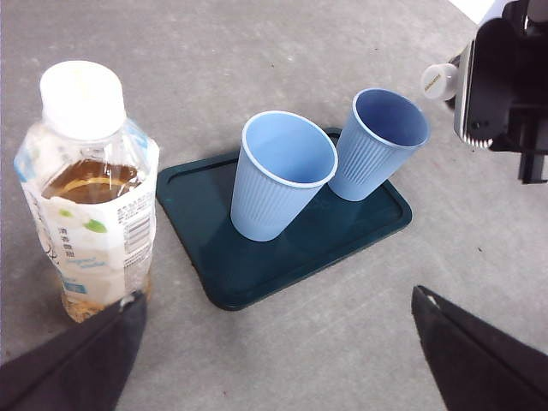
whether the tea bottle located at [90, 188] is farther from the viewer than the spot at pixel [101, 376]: yes
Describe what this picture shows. A bottle of brown drink with a white cap stands on a grey surface beside a dark tray holding two blue cups, with parts of a black gripper at the edges.
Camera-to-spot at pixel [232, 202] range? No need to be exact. 0.37 m
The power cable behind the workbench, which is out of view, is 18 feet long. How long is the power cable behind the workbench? The power cable is 18 feet long.
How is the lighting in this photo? The scene is evenly and brightly lit, with only soft shadows.
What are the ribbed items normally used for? Holding drinks.
